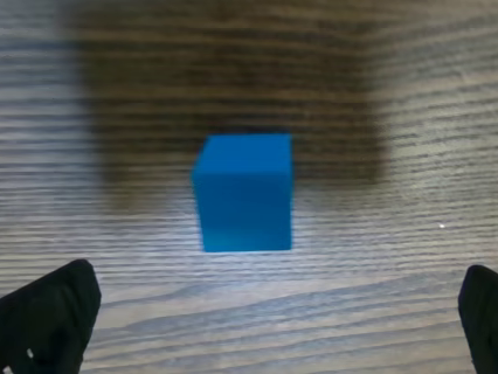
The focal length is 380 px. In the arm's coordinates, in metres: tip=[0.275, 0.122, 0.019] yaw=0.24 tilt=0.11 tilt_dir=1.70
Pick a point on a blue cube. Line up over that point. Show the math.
Blue cube: at (244, 191)
Going straight down, the gripper lands at: (277, 262)
Gap right in the picture ~ -0.009 m
Gap up in the picture ~ 0.023 m
Picture right, in the arm's axes = (cos(yaw), sin(yaw)) = (cos(0.24), sin(0.24)) = (0.971, 0.238)
Picture up, in the arm's axes = (-sin(yaw), cos(yaw)) = (-0.238, 0.971)
Move = gap right * picture right + gap up * picture up = -0.009 * (0.971, 0.238) + 0.023 * (-0.238, 0.971) = (-0.014, 0.020) m
New position = tip + move = (0.275, 0.122) + (-0.014, 0.020) = (0.261, 0.142) m
Distance to move = sqrt((-0.014)**2 + 0.020**2) = 0.024 m
Lined up already (within 0.02 m)? 0.024 >= 0.02, so no
